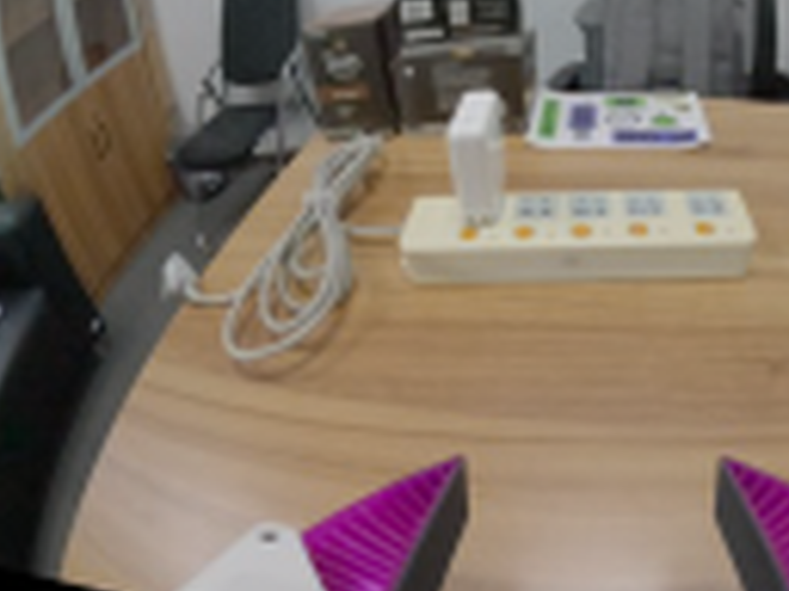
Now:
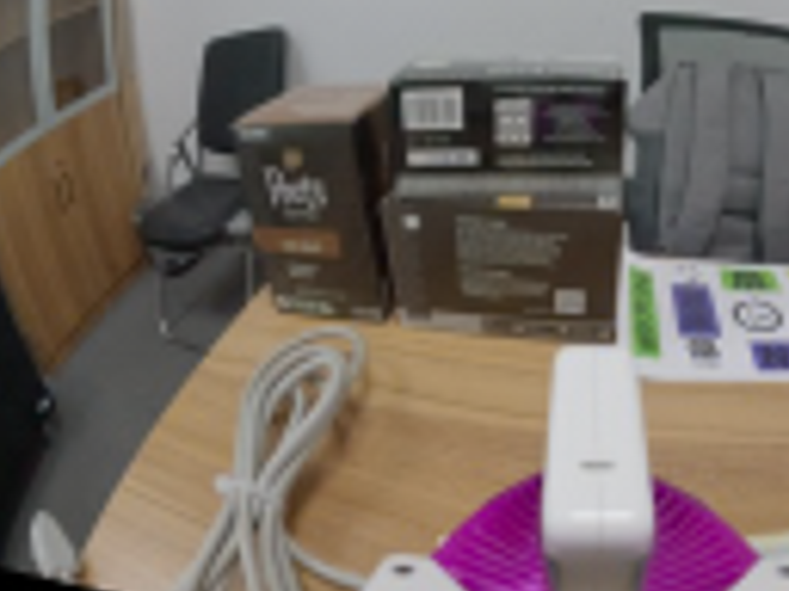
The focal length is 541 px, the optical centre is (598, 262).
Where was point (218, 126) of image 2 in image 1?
[240, 62]
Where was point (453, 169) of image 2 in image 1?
[430, 40]
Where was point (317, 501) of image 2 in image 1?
[355, 214]
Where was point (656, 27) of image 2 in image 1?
out of view
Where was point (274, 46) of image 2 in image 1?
out of view
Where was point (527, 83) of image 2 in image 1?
out of view
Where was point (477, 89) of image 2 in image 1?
out of view
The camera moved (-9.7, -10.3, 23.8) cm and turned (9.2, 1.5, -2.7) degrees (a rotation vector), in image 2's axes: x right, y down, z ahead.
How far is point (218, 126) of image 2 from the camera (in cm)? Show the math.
Match in image 1: (240, 62)
Lens distortion: too large to triangulate
Estimated depth ~ 134.7 cm
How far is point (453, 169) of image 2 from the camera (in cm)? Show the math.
Match in image 1: (430, 40)
Lens distortion: too large to triangulate
Estimated depth ~ 29.1 cm
